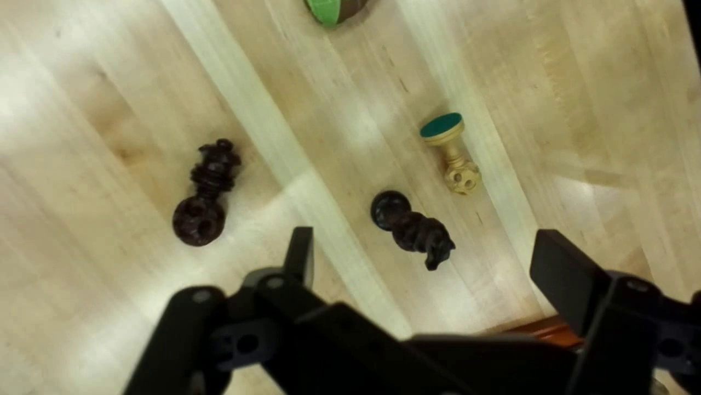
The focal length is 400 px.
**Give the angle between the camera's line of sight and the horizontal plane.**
73°.

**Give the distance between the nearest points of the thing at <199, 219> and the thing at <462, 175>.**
120 mm.

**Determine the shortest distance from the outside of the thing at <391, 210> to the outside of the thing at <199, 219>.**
95 mm.

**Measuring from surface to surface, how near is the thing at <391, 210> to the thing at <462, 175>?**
29 mm.

